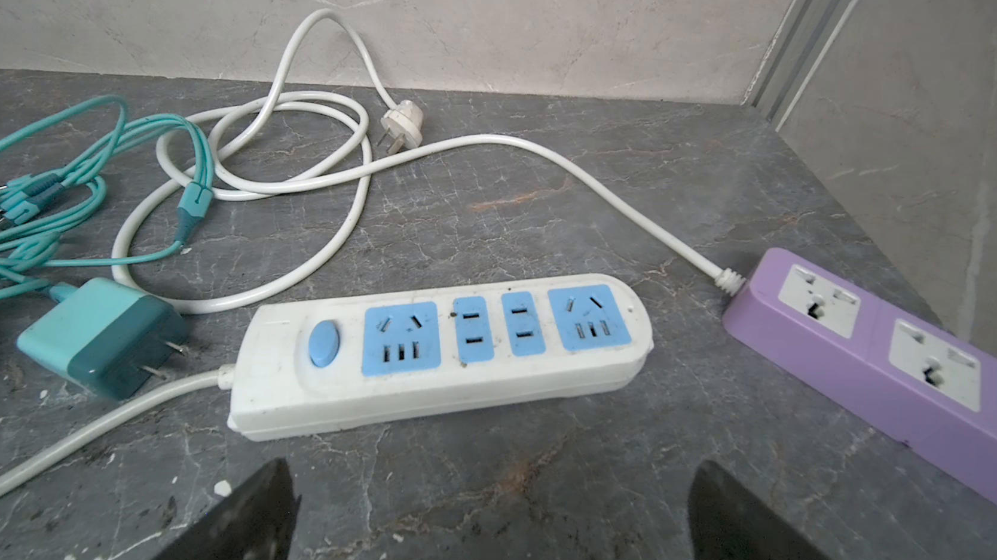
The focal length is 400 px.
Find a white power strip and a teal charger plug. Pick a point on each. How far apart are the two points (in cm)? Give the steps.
White power strip: at (442, 351), depth ≈ 18.3 cm
Teal charger plug: at (104, 345), depth ≈ 17.6 cm
Gap in the image plane ≈ 14.7 cm
Depth gap = 18.3 - 17.6 = 0.7 cm
Distance = √(gap in the image plane² + depth gap²) = √(14.7² + 0.7²) = 14.7 cm
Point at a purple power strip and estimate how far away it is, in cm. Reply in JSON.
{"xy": [914, 366], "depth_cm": 18.7}
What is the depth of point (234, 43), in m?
0.40
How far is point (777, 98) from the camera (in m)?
0.43
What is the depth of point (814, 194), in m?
0.32
